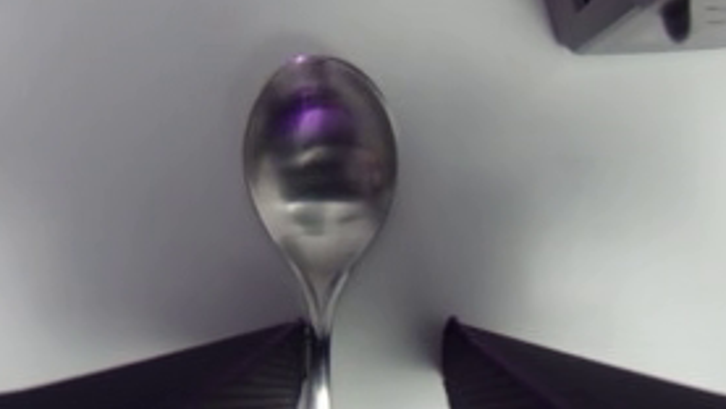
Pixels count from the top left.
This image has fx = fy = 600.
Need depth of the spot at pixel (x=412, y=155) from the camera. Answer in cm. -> about 11.5 centimetres
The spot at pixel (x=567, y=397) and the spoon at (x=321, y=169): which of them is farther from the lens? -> the spoon at (x=321, y=169)
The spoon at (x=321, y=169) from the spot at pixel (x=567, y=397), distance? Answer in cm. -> about 5.9 centimetres
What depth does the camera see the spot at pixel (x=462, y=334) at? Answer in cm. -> about 9.8 centimetres
